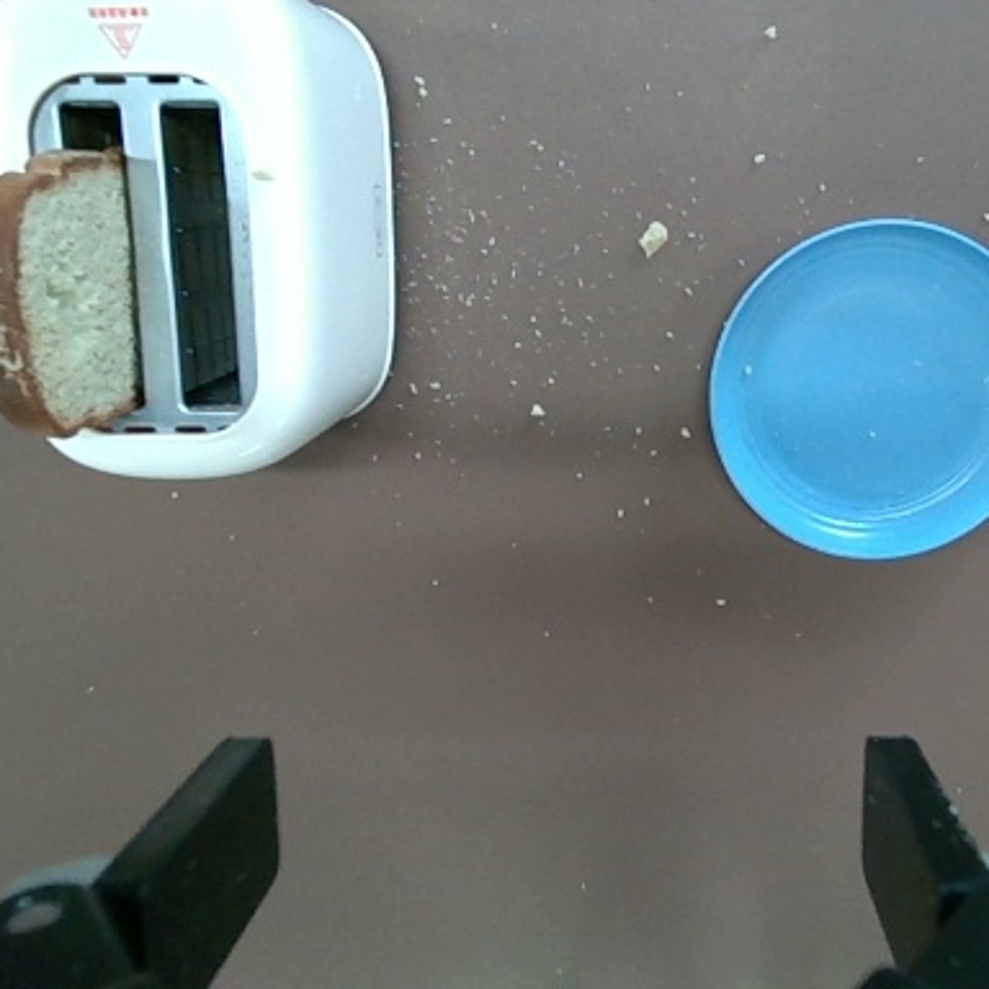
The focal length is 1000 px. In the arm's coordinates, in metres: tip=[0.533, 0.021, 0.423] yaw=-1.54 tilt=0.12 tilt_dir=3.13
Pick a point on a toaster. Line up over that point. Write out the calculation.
Toaster: pixel (235, 94)
Where the gripper would land: (622, 336)
Gap right in the image ≈ -0.151 m
Gap up in the image ≈ 0.130 m
Image right, in the arm's axes = (cos(yaw), sin(yaw)) = (cos(-1.54), sin(-1.54)) = (0.031, -1.000)
Image up, in the arm's axes = (-sin(yaw), cos(yaw)) = (1.000, 0.031)
Move = gap right × image right + gap up × image up = -0.151 × (0.031, -1.000) + 0.130 × (1.000, 0.031) = (0.125, 0.155) m
New position = tip + move = (0.533, 0.021) + (0.125, 0.155) = (0.658, 0.176) m
Length of the move = √(0.125² + 0.155²) = 0.199 m
Lined up to begin with (within 0.02 m)? 0.199 ≥ 0.02, so no
